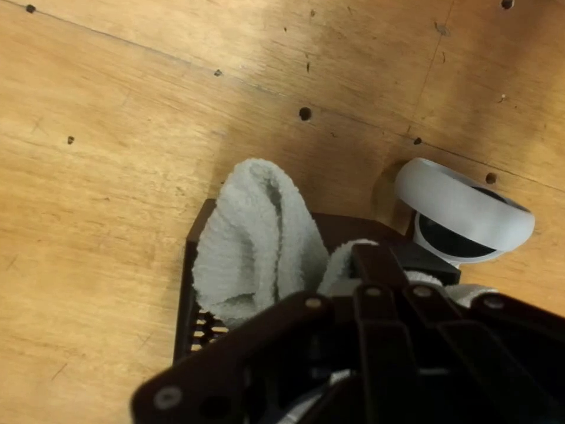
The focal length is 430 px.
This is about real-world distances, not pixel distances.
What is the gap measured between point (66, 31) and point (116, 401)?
27.5 cm

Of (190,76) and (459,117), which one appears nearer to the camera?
(190,76)

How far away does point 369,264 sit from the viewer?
0.147 m

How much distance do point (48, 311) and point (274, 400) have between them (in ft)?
0.911

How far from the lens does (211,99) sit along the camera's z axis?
0.310 meters

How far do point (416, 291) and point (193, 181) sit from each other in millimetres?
224

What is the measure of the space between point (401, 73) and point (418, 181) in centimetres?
9.6

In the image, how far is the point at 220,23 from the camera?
0.303m

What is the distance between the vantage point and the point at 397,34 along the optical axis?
31.6cm

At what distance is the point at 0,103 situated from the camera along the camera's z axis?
298 millimetres

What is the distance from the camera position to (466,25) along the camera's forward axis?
1.049ft

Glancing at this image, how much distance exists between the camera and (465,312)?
12.1 cm

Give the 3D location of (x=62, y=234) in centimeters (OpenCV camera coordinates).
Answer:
(-15.9, 1.6, 31.6)

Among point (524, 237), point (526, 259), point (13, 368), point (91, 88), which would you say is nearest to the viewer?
point (524, 237)

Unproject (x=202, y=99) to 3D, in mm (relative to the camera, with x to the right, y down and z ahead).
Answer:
(-57, -80, 310)

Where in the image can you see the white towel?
(258, 247)

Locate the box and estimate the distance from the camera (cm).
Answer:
(340,229), 28.9 cm

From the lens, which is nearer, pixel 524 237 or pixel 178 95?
pixel 524 237

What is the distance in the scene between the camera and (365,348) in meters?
0.093
